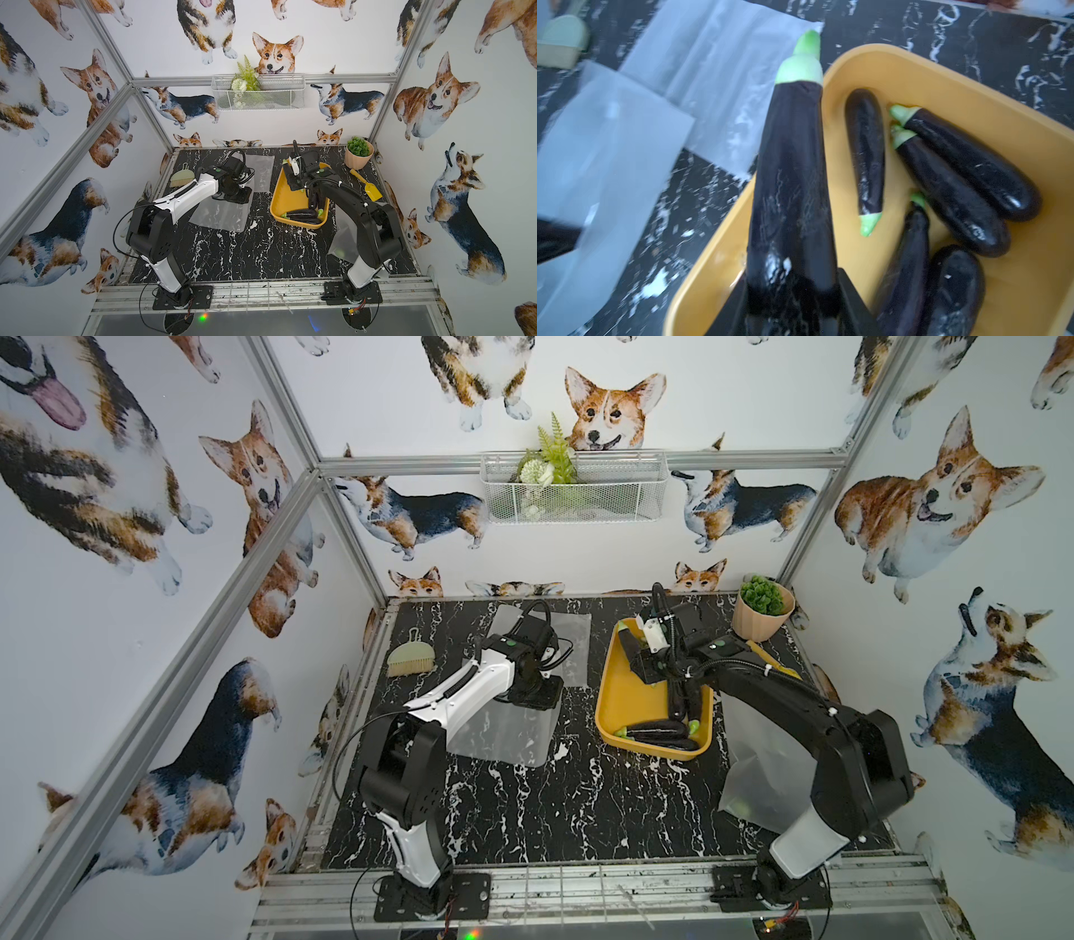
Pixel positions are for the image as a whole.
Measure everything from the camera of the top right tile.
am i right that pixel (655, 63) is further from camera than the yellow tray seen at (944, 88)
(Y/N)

Y

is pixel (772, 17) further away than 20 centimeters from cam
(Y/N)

Y

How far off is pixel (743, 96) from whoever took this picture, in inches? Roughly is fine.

11 inches

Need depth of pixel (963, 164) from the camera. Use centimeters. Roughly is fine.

19 centimeters

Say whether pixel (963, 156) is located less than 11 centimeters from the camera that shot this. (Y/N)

N

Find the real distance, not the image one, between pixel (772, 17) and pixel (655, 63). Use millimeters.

213 millimeters

